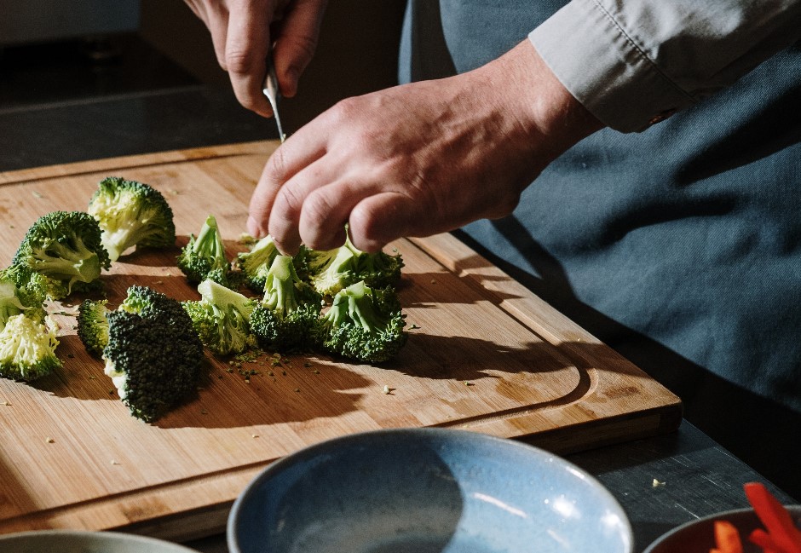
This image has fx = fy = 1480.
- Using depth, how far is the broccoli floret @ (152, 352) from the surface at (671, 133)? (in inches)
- 13.1 in
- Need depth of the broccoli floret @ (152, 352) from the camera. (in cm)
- 72.5 cm
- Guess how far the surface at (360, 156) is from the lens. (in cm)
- 71.6 cm
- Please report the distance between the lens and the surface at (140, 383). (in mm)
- 707 mm
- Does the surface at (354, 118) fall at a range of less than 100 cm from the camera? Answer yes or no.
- Yes
